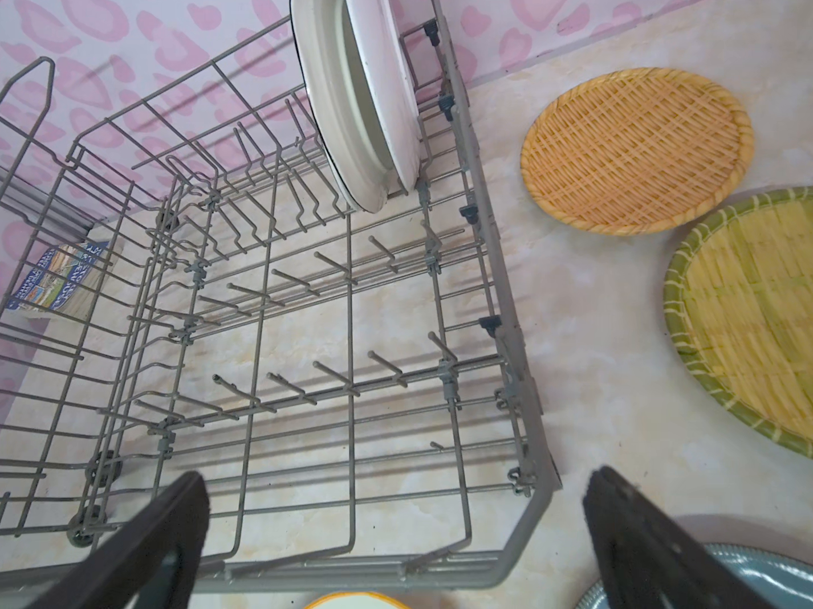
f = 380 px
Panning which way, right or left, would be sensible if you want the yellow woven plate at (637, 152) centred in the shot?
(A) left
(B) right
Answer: (B) right
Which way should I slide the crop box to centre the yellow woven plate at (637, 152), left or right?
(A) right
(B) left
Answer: (A) right
